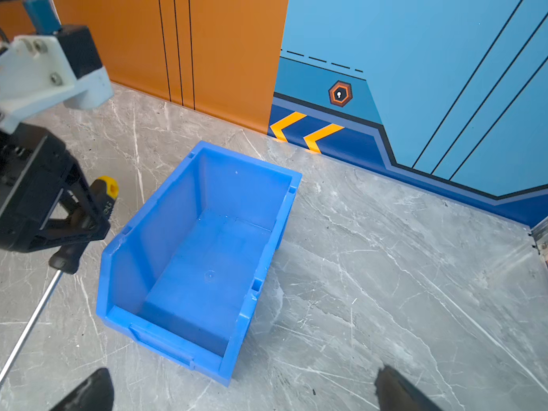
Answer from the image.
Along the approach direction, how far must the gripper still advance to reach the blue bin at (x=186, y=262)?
~259 mm

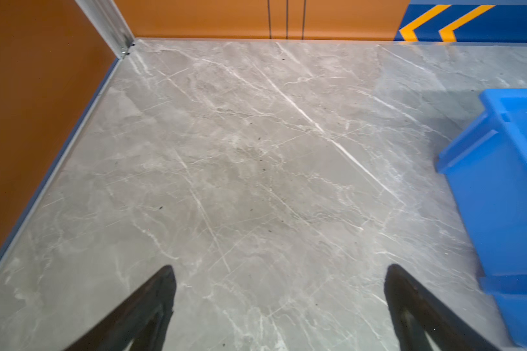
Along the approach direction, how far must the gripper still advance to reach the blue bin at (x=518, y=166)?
~112 mm

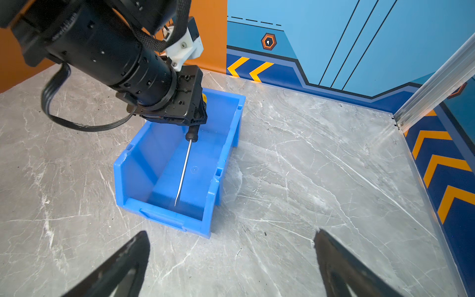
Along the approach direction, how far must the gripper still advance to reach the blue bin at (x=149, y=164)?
~193 mm

